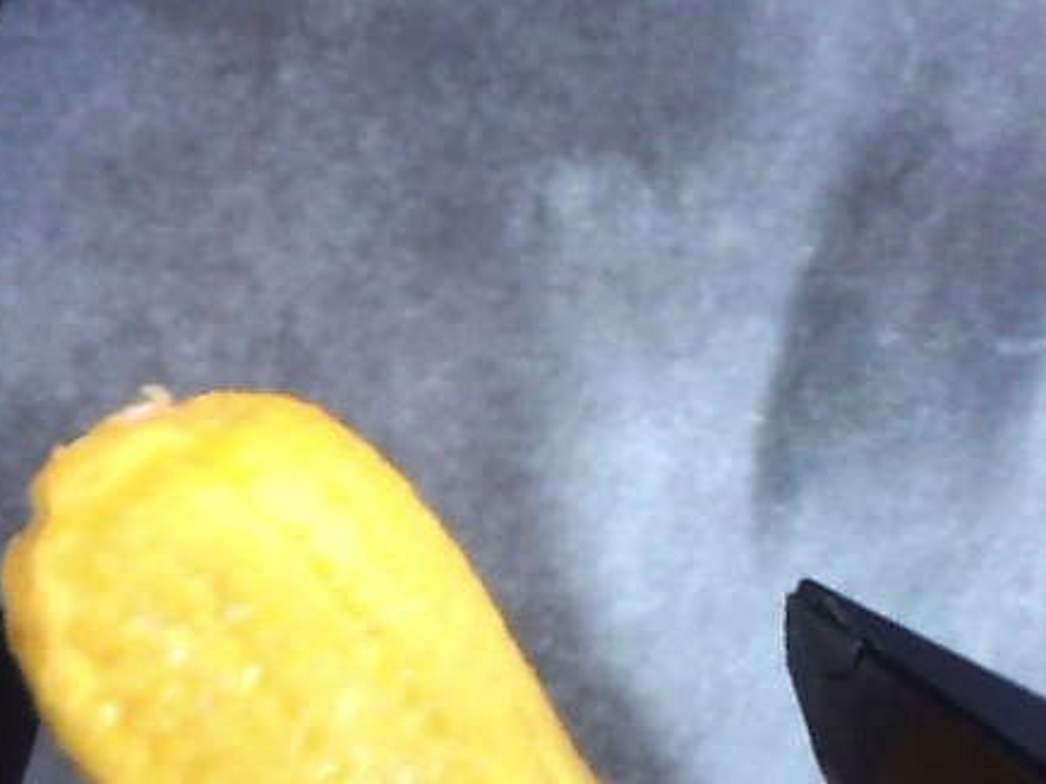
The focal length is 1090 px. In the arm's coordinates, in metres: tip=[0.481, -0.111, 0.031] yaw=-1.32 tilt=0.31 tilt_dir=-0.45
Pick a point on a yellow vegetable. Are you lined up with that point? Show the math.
Yellow vegetable: at (337, 737)
Going straight down, the gripper lands at: (423, 622)
Gap right in the image ≈ -0.014 m
Gap up in the image ≈ -0.003 m
Image right, in the arm's axes = (cos(yaw), sin(yaw)) = (cos(-1.32), sin(-1.32)) = (0.248, -0.969)
Image up, in the arm's axes = (-sin(yaw), cos(yaw)) = (0.969, 0.248)
Move = gap right × image right + gap up × image up = -0.014 × (0.248, -0.969) + (-0.003) × (0.969, 0.248) = (-0.006, 0.013) m
New position = tip + move = (0.481, -0.111) + (-0.006, 0.013) = (0.475, -0.098) m
Distance to move = √((-0.006)² + 0.013²) = 0.014 m
Lined up (within 0.02 m)? 0.014 < 0.02, so yes
